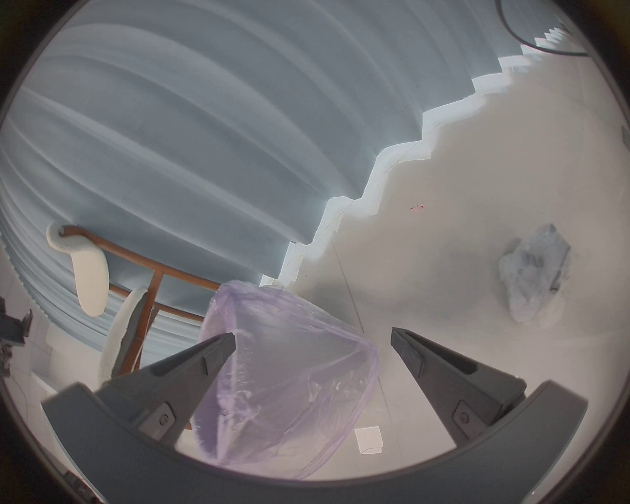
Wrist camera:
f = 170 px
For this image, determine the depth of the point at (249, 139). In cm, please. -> 35.2cm
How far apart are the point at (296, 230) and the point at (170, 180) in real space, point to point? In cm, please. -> 38.6cm
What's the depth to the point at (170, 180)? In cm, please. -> 35.7cm
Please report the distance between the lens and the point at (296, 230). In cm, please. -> 45.9cm
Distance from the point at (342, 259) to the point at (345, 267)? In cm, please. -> 3.0cm
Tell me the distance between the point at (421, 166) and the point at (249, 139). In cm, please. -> 41.9cm
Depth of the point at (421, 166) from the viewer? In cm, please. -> 33.5cm
